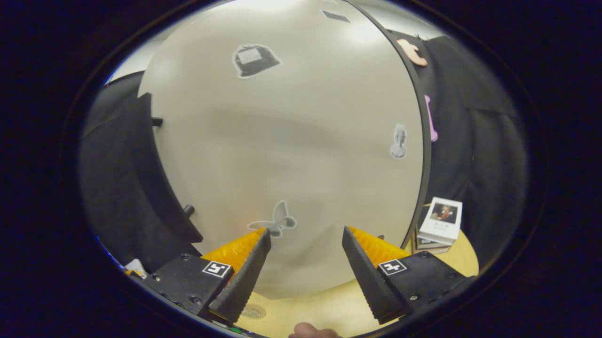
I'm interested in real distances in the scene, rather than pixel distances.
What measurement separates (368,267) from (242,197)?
0.377 feet

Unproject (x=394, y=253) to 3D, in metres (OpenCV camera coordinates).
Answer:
(0.068, 0.068, 0.079)

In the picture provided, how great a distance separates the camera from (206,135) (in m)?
0.099

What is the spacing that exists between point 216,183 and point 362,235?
137mm

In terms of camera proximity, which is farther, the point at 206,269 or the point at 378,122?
the point at 378,122

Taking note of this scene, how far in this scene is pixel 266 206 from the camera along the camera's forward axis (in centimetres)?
12.8

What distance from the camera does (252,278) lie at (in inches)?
3.03

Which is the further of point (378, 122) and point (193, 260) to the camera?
point (378, 122)

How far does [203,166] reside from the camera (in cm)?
10.4

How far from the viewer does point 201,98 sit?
0.289 feet

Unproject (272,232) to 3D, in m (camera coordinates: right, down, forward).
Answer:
(-0.030, 0.067, 0.137)

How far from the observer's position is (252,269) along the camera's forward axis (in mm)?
81

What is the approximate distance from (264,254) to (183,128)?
5.63 inches

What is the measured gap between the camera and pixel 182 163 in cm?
9.8

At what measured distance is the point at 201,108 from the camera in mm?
91

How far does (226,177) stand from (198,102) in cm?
7.9

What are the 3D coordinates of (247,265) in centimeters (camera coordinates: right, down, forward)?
(-3.7, 7.0, 7.6)

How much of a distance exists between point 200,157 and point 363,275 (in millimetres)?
159

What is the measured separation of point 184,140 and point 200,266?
109 millimetres

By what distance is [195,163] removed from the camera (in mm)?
102
